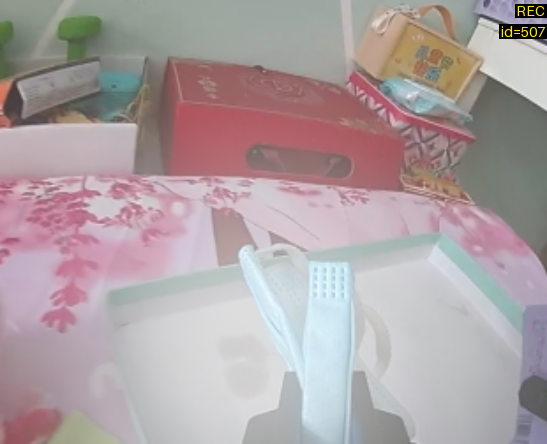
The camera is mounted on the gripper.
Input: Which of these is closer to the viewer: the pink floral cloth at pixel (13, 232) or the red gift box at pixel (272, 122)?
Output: the pink floral cloth
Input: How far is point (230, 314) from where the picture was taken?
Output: around 0.233 m
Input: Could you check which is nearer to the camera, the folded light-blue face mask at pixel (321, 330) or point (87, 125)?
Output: the folded light-blue face mask at pixel (321, 330)
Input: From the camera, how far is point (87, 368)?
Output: around 0.179 m
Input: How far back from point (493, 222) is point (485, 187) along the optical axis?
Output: around 0.581 m
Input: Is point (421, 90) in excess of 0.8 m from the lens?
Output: no
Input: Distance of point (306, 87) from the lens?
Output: around 0.606 m
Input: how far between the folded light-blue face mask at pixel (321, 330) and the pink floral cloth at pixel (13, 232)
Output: around 0.260 m
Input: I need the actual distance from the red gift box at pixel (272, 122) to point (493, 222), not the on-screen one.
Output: around 0.321 m
